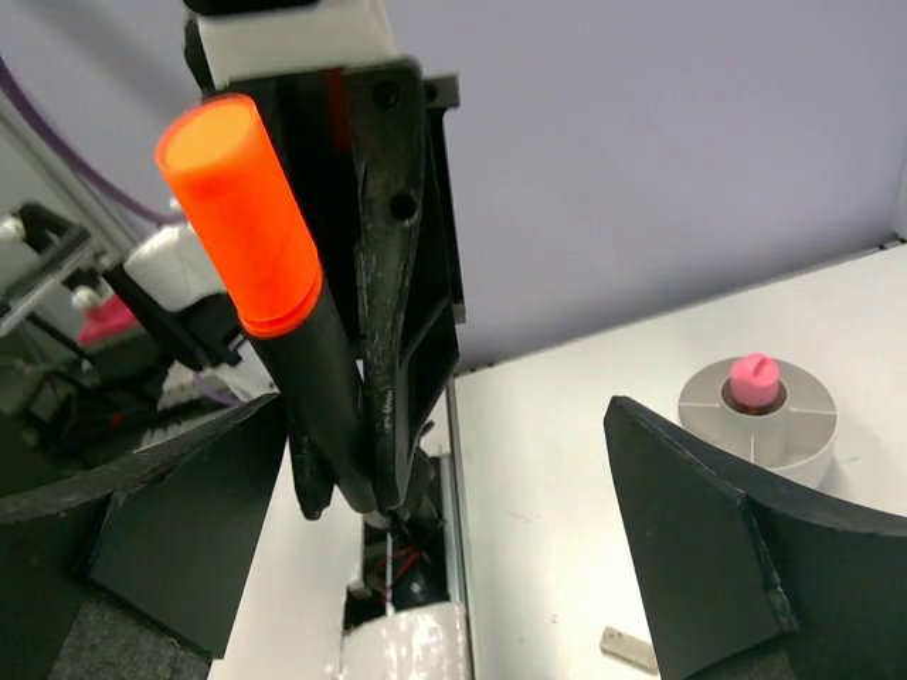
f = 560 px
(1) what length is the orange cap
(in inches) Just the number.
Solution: 1.6
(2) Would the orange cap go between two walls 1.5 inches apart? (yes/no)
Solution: yes
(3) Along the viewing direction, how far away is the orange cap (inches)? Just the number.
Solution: 3.3
